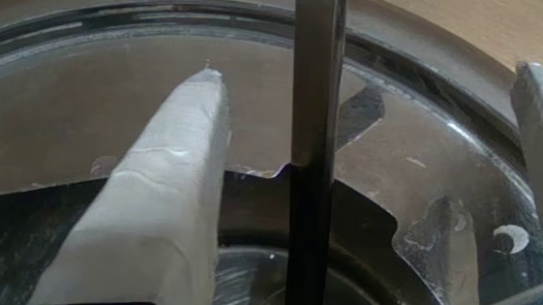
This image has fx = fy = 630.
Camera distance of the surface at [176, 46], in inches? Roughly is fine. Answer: roughly 7 in
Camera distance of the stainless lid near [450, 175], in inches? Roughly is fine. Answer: roughly 6 in
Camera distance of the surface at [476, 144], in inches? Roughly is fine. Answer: roughly 6 in
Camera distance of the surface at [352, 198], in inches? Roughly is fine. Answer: roughly 6 in
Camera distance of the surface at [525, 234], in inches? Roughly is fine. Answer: roughly 5 in
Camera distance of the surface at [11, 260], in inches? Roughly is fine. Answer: roughly 6 in
